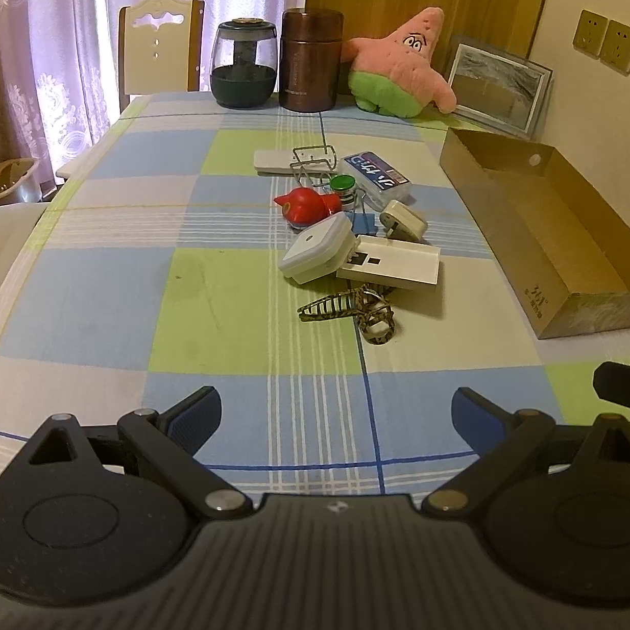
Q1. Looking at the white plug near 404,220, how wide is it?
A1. 5.2 cm

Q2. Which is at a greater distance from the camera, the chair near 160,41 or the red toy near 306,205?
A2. The chair

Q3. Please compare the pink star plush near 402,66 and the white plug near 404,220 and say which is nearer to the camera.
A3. The white plug

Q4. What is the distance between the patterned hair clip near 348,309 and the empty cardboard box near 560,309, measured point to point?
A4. 19.6 cm

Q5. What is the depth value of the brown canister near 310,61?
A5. 57.0 cm

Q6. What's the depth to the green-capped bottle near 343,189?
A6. 42.1 cm

